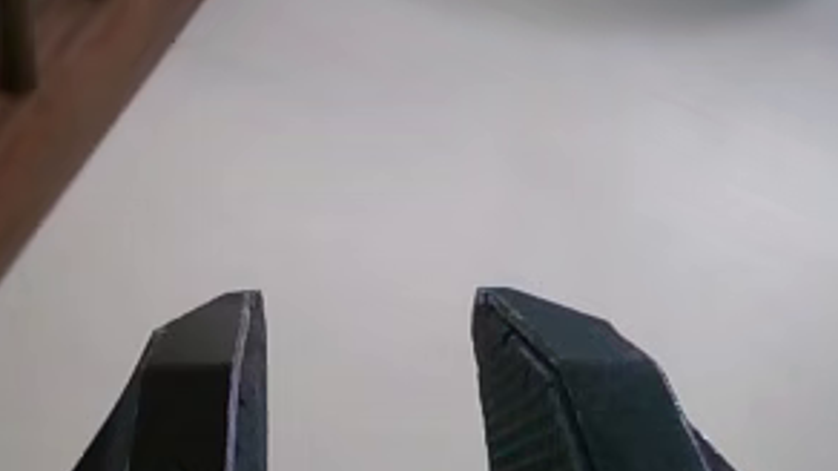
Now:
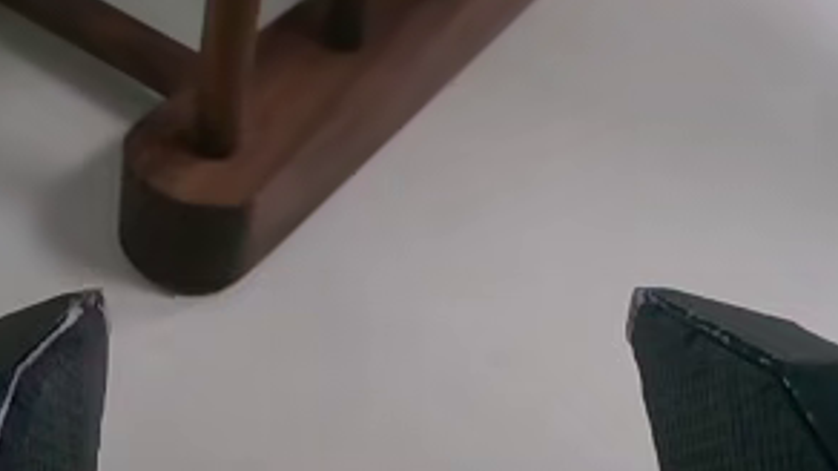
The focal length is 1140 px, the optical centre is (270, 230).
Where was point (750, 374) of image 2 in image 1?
on the gripper
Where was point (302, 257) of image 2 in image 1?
out of view
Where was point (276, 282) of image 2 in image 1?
out of view
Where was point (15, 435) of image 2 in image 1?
on the gripper
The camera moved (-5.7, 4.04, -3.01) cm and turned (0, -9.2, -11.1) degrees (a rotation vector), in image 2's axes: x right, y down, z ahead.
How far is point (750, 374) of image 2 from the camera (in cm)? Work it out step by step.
Same point in image 1: it moves with the camera, so can't triangulate
Estimated depth ≈ 8.1 cm
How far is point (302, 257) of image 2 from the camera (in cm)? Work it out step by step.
Same point in image 1: out of view, so can't triangulate
Estimated depth ≈ 18.8 cm
